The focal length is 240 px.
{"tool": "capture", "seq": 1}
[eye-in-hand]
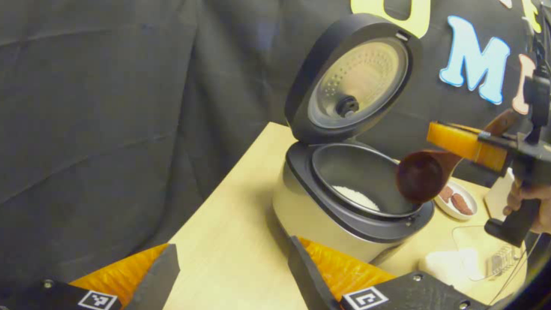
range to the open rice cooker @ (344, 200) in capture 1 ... 12 in.
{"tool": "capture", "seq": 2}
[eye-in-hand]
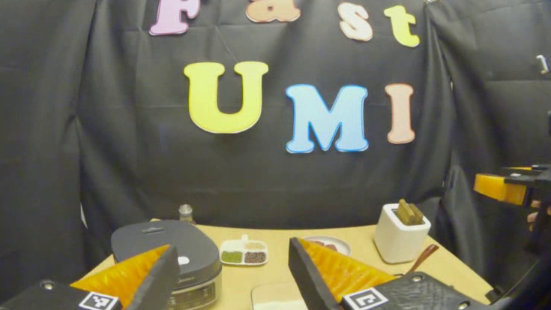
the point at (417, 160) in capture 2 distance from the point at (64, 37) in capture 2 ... 71 in.
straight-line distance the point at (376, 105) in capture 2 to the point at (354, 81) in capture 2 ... 6 in.
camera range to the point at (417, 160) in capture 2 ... 40 in.
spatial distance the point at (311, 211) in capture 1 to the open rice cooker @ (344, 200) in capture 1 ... 2 in.
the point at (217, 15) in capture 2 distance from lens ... 34 in.
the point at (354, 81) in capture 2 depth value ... 37 in.
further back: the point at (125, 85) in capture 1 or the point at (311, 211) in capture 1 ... The point at (125, 85) in capture 1.
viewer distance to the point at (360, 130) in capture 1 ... 19 in.
